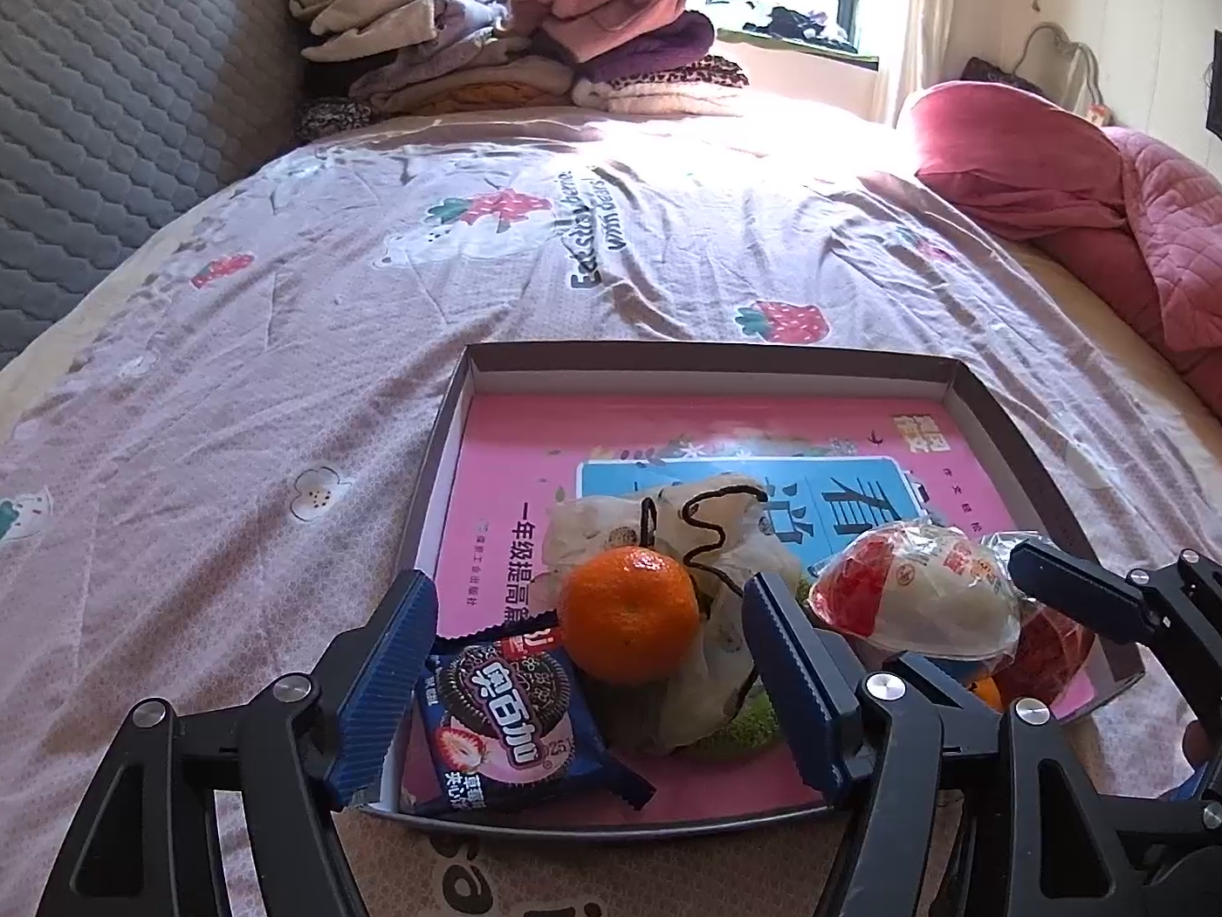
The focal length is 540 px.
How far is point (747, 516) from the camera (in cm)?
17.0
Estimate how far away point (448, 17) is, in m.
0.838
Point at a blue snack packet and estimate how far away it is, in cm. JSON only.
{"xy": [508, 723], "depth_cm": 13.8}
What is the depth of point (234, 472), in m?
0.232
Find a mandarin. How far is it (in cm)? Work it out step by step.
Position in the image: (629, 612)
Edges: (561, 632), (695, 599)
Size in the image = √((695 − 561)² + (632 − 599)²) = 138 px
Real size ≈ 3.8 cm
Distance = focal length × real size / size in the image = 540 × 3.8 / 138 = 14.9 cm
